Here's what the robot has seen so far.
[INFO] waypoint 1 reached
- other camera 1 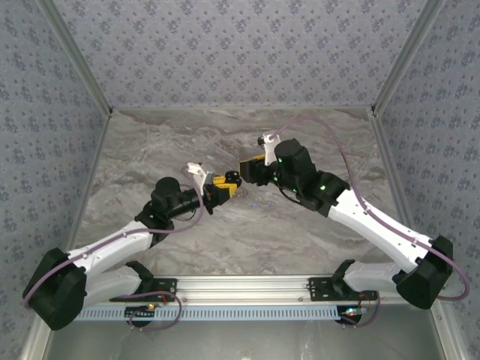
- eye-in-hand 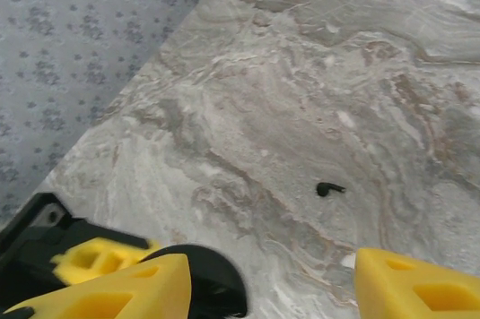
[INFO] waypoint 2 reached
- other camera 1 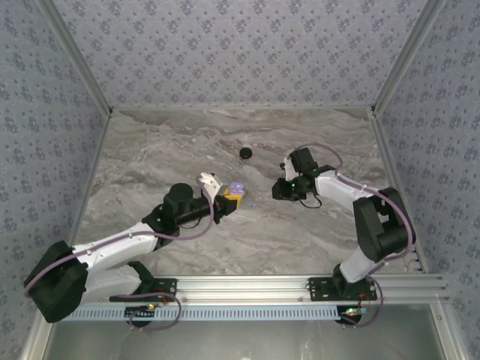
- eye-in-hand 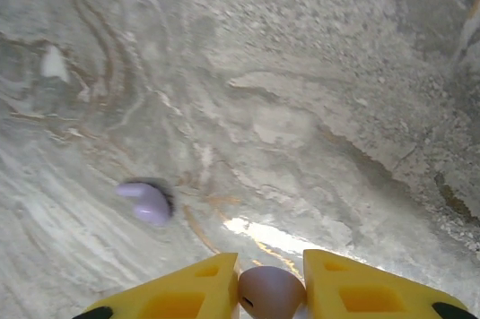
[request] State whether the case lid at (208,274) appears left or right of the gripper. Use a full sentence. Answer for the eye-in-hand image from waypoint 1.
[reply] The case lid at (208,274) is positioned to the gripper's left.
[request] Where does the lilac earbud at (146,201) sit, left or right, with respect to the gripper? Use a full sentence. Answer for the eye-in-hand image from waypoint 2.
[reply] In the photo, the lilac earbud at (146,201) is found to the left of the gripper.
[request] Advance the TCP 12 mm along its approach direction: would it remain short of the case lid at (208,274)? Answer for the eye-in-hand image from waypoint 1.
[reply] Yes.
